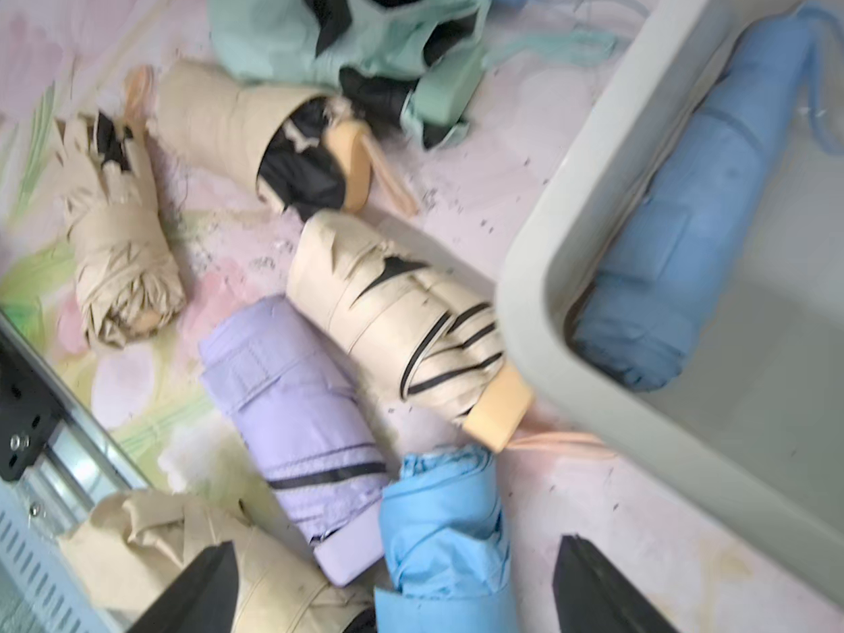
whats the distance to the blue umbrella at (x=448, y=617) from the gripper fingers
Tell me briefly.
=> approx 0.136 m
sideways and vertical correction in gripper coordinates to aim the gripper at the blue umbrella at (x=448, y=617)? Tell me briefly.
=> Go 0.025 m right and 0.118 m down.
